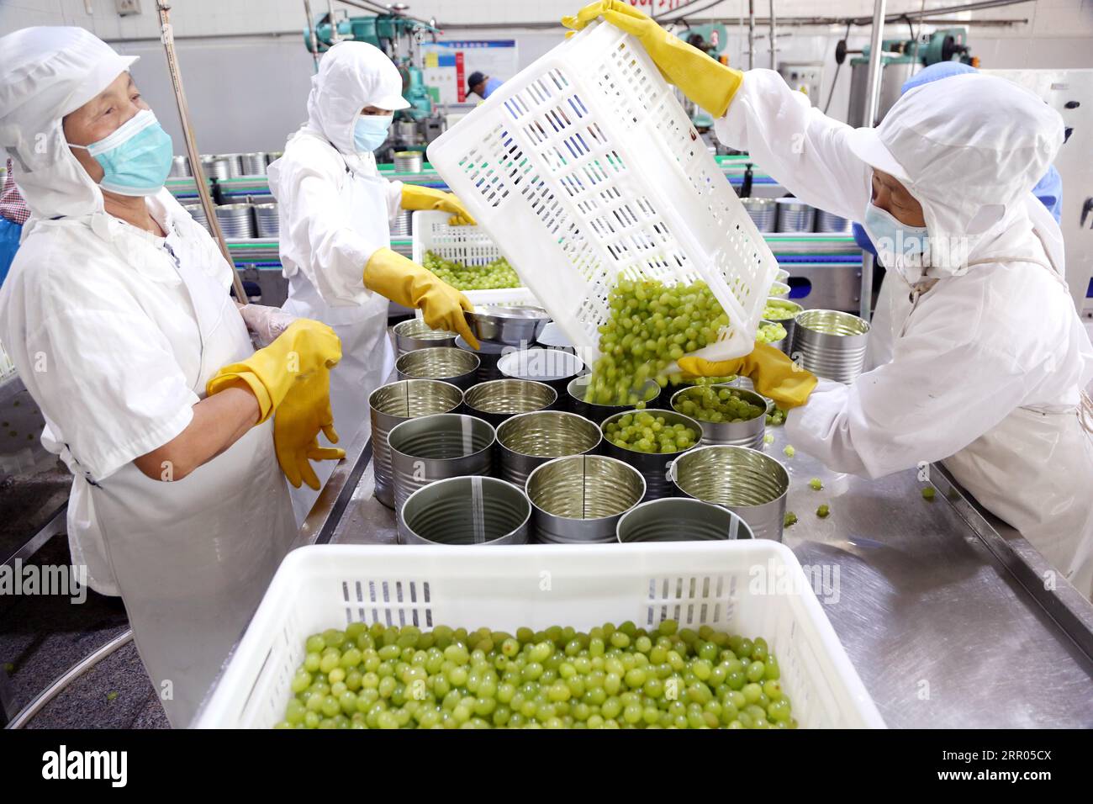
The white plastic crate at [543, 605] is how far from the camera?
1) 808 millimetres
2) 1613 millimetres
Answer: 1
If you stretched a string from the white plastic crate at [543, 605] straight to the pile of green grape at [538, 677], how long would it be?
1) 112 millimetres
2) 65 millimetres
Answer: 2
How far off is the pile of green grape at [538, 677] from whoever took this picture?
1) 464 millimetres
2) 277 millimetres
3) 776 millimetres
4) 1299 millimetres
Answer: 3
